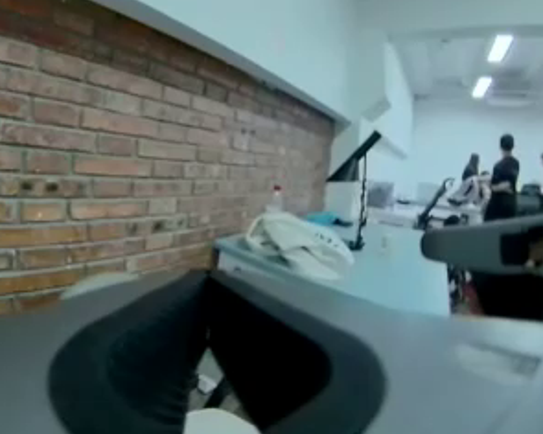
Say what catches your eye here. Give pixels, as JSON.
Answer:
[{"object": "cushion", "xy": [105, 383]}]

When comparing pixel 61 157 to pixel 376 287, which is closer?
pixel 61 157

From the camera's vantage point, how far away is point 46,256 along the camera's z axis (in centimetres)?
54.0

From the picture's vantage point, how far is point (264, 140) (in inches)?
48.28

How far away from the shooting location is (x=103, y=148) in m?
0.593

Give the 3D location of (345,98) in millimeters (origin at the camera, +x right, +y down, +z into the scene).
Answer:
(510, -748, 1728)

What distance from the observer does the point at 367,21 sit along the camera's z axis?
178.7 centimetres

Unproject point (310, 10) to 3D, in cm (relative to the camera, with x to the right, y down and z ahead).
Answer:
(23.5, -95.8, 110.2)

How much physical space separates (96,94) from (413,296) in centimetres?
100.5

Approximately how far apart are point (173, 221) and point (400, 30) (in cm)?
203.2

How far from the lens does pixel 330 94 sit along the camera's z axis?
147.5 centimetres

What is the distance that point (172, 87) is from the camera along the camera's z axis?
72.0cm

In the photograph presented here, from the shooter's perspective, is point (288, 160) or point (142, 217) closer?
point (142, 217)

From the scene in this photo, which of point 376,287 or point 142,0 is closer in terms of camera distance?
point 142,0

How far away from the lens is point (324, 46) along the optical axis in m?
1.312

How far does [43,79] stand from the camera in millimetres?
410

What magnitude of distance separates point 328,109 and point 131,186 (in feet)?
4.035

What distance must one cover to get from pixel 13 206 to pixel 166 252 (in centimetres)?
49.8
